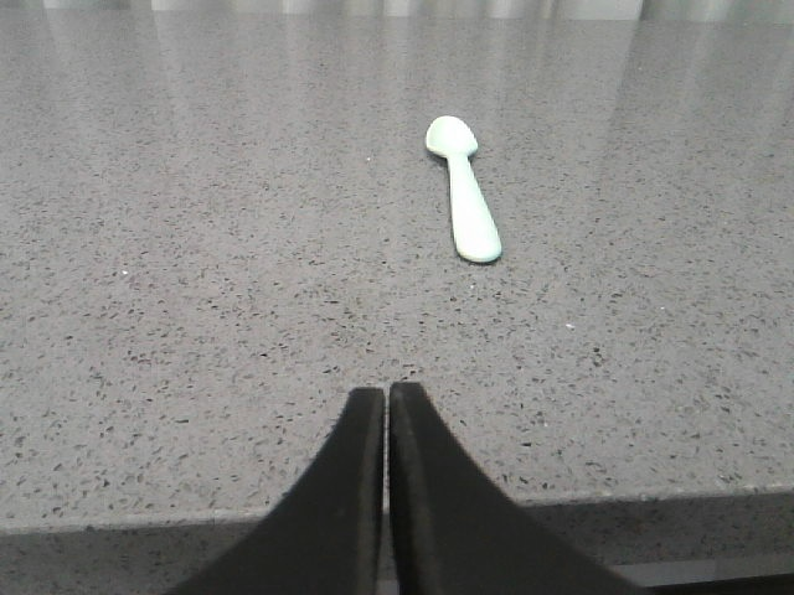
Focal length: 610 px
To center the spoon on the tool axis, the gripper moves 5 centimetres right and 1 centimetre up.
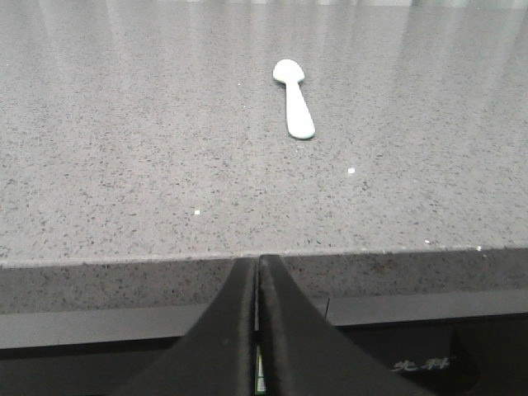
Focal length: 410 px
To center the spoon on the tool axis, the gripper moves 4 centimetres right and 2 centimetres up.
